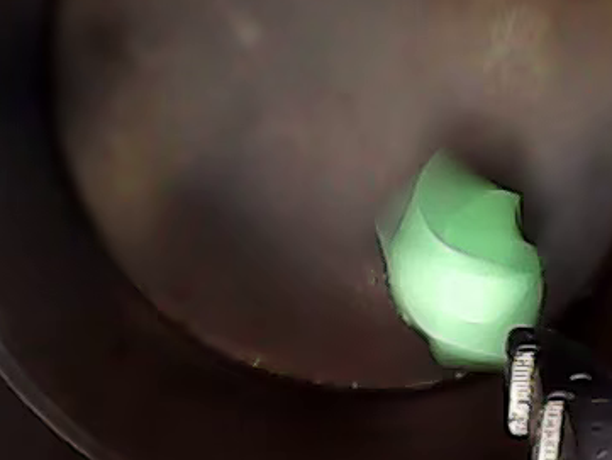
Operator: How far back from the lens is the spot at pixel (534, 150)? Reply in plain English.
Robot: It's roughly 18.4 centimeters from the lens.
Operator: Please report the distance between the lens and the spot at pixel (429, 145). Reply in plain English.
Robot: 19.1 centimeters or so.
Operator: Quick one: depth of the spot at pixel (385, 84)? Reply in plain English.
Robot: 19.0 centimeters or so.
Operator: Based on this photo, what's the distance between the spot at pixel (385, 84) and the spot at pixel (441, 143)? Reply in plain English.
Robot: The distance is about 1.7 centimeters.
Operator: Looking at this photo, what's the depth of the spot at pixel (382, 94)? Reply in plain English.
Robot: 19.1 centimeters or so.
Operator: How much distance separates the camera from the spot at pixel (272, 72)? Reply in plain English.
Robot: About 19.7 centimeters.
